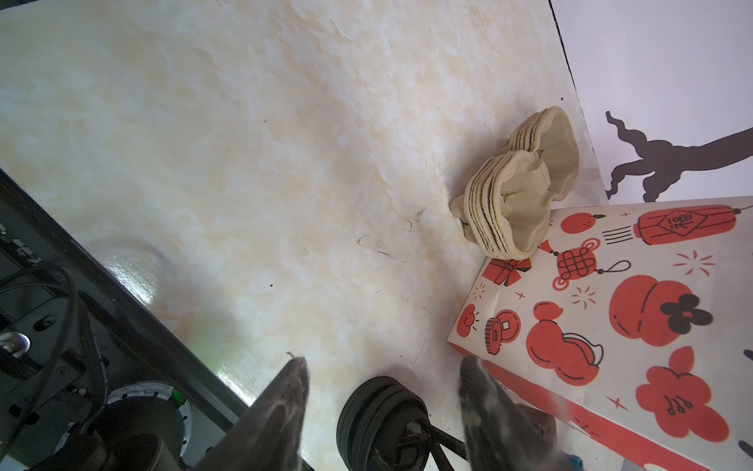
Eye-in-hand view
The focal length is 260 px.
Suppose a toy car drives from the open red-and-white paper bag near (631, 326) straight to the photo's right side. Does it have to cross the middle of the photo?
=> no
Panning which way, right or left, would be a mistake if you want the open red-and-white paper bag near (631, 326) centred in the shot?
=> left
